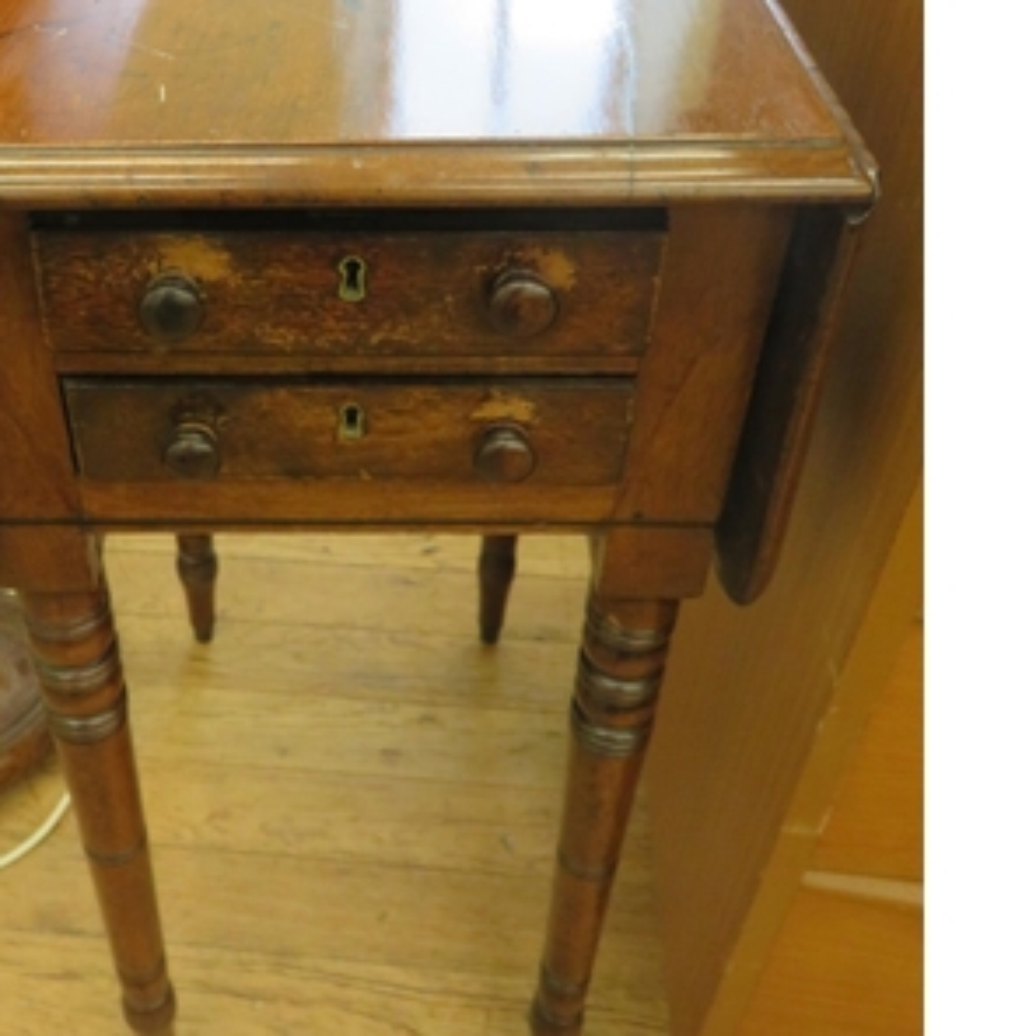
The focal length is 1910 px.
Quick one: depth of the turned table leg at (106, 796)? Use a full sentence.
=> Relative to the camera, the turned table leg at (106, 796) sits at a depth of 101.4 centimetres.
how far is the lower drawer at (351, 428) from the mahogany table top at (369, 8) in real life
Use a full sentence.
=> The 3D distance between the mahogany table top at (369, 8) and the lower drawer at (351, 428) comes to 18.9 centimetres.
Depth to the upper drawer at (351, 292), please. Use a full sentence.
=> The upper drawer at (351, 292) appears at a camera distance of 79.6 centimetres.
Give me the depth of the spot at (127, 36). Use a full sentence.
=> The spot at (127, 36) appears at a camera distance of 84.8 centimetres.
Could you estimate how far the mahogany table top at (369, 8) is from the camera? Use a full sentence.
=> In this image, the depth of the mahogany table top at (369, 8) is roughly 85.7 centimetres.
Not the pixel distance, the real one: how far is the turned table leg at (106, 796) from the upper drawer at (351, 292)? Use a full sentence.
=> The estimated distance from the upper drawer at (351, 292) to the turned table leg at (106, 796) is 35.9 centimetres.
